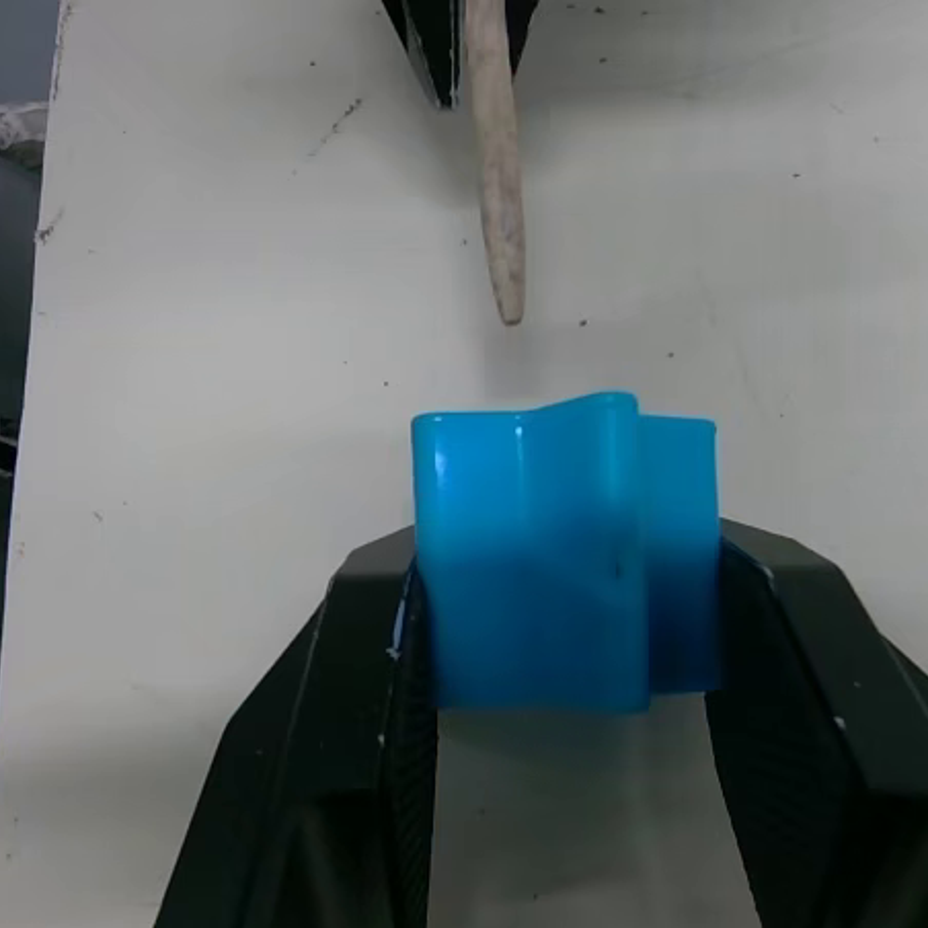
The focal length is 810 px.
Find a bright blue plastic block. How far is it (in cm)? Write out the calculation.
Pixel: (569, 538)
Endpoints: (562, 402), (575, 706)
Apparent span = √((575 - 562)² + (706 - 402)²) = 304 px
Physical span ≈ 2.9 cm
Distance from the camera = focal length · physical span / apparent span = 810 · 2.9 / 304 = 7.7 cm
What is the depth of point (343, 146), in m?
0.12
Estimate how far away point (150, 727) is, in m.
0.09
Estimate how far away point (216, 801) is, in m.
0.06
